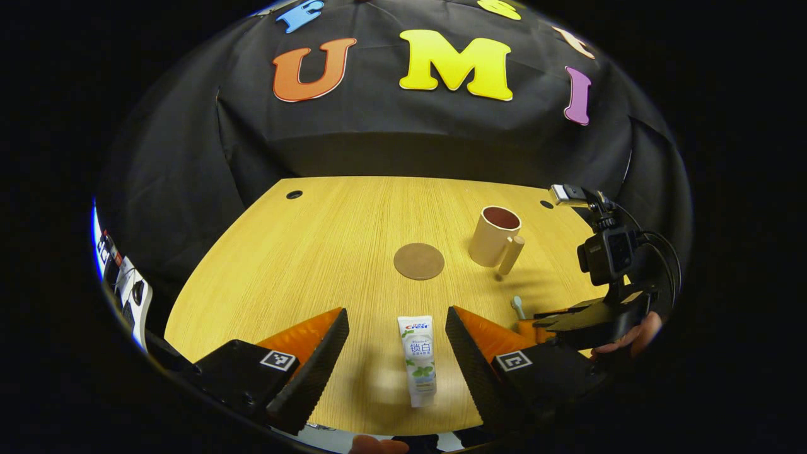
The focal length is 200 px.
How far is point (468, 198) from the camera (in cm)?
55.0
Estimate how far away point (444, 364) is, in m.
0.205
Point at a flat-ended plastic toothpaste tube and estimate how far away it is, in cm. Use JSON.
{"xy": [416, 326], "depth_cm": 24.3}
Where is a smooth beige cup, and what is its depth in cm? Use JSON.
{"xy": [497, 243], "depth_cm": 30.6}
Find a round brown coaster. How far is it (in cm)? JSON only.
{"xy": [418, 260], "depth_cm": 35.1}
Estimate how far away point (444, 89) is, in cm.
43.8
